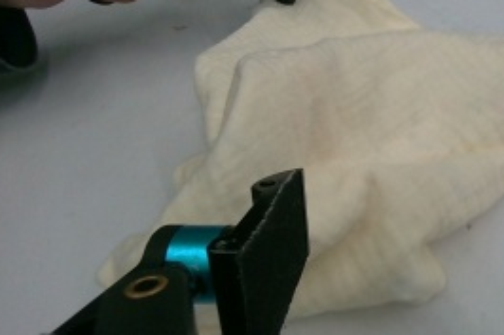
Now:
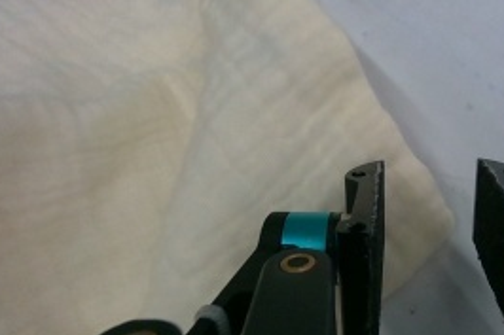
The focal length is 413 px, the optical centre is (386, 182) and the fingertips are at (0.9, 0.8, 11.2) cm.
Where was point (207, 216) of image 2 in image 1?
[395, 121]
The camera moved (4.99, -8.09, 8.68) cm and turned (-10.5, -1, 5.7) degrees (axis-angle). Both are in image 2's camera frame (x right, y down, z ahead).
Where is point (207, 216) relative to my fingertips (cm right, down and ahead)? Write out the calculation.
Same point in image 1: (395, 121)
Lens distortion: small
With the camera's turn undone = (395, 121) rotated by (10.5, 1, -5.7) degrees = (393, 40)
Shift in x = 393 - 207 = 186 px
Pixels from centre = 393 - 386 = 7 px
Depth = (focal length * move right - pixels from centre * move ahead) / shift = (413 * 4.99 - 7 * 8.68) / 186 = (2060.87 - 60.76) / 186 = 2000.11 / 186 = 10.8 cm
Right of the camera = (x - centre x) * depth / focal length = (207 - 386) * 10.8 / 413 = -4.7 cm
Down from the camera = (y - centre y) * depth / focal length = (216 - 182) * 10.8 / 413 = 0.9 cm
From the fingertips = (right, down, depth) - fingertips = (-4.7, 0.9, 10.8) - (0.9, 0.8, 11.2) = (-5.6, 0.1, -0.4) cm
Would the fingertips close on that exact spot? no
